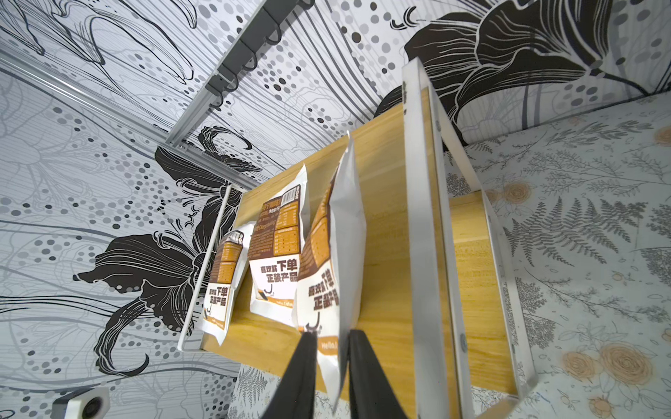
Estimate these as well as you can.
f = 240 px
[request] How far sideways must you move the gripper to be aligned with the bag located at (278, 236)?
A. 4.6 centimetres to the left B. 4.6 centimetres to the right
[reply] A.
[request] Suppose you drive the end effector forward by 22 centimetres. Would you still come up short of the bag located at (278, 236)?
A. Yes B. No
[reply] B.
